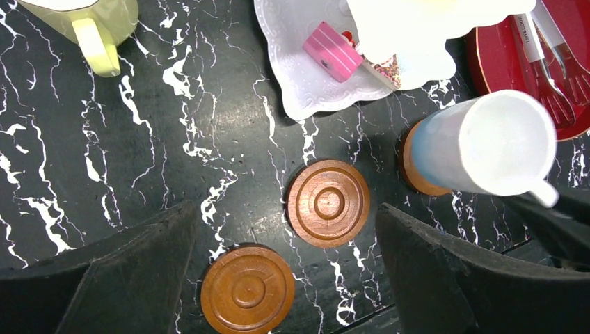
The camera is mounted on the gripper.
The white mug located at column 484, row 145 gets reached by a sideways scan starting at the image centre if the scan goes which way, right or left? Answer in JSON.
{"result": "right"}
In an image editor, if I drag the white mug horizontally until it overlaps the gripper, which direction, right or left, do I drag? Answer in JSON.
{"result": "left"}
